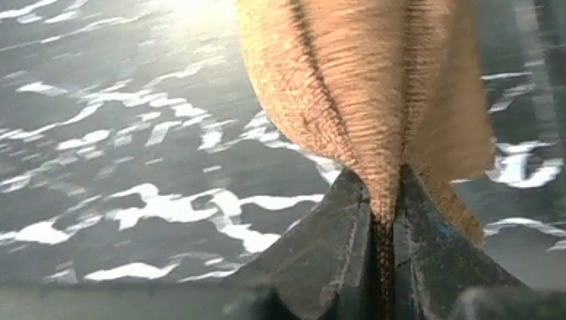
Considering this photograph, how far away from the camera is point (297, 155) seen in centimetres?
39.2

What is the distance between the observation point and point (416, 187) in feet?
0.39

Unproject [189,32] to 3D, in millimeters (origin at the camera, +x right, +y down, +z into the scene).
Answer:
(-56, -79, 398)

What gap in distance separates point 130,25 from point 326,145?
1.030ft

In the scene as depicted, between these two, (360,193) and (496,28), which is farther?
(496,28)

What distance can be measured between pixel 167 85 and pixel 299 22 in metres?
0.30

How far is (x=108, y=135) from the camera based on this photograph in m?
0.43

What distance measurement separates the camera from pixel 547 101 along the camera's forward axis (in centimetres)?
33.4

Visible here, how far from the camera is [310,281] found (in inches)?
3.21

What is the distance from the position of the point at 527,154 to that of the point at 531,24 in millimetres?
74

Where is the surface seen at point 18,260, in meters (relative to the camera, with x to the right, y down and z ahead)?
(-0.180, 0.068, 0.482)

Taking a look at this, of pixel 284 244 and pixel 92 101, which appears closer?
pixel 284 244

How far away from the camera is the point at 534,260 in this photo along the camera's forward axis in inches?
14.07

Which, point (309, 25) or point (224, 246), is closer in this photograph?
point (309, 25)

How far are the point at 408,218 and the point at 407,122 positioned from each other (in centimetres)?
2.6

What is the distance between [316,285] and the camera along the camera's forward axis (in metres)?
0.08

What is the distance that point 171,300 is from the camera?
36mm

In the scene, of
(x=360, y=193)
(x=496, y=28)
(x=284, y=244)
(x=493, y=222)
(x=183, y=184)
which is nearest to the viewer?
(x=284, y=244)

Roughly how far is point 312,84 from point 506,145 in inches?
10.09

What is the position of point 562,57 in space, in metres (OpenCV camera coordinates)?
(0.154, -0.056, 0.327)

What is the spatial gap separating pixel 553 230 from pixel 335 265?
11.91 inches

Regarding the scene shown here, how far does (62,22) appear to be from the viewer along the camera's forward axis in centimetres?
42.8

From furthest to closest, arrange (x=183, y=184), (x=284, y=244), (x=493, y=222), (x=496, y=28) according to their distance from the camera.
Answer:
(x=183, y=184) → (x=493, y=222) → (x=496, y=28) → (x=284, y=244)
